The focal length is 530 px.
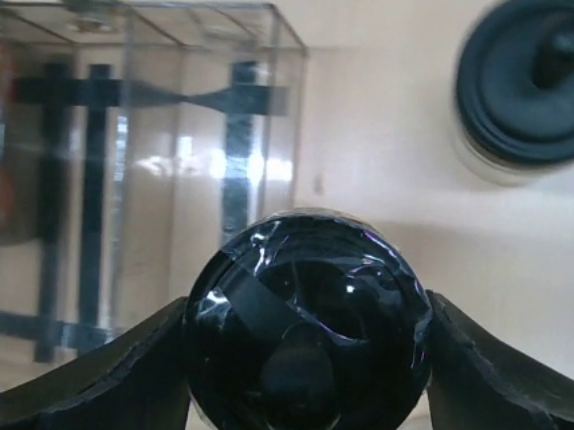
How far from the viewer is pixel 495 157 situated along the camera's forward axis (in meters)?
0.187

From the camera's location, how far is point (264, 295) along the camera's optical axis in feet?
0.402

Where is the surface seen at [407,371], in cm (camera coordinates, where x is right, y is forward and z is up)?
(2.9, 12.3, -3.7)

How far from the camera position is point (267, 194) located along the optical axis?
0.320 m

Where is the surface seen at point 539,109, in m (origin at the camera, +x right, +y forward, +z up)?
(0.086, 0.175, 0.036)

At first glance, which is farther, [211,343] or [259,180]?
[259,180]

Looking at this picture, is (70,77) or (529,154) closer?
(529,154)

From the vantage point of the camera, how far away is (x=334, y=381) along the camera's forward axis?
0.121 m

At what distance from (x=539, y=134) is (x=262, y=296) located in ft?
0.379

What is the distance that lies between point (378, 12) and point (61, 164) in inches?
8.88

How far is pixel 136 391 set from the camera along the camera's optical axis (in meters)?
0.099

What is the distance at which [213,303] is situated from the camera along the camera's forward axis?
12.5 centimetres

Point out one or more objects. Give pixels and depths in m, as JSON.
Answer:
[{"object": "black-knob jar", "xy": [307, 355], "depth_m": 0.116}]

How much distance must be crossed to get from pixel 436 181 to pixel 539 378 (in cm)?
21.8

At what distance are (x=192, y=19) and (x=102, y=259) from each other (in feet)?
0.547

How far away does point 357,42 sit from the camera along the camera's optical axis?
0.304 m

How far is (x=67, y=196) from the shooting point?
36.3cm

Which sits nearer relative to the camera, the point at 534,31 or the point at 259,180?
the point at 534,31
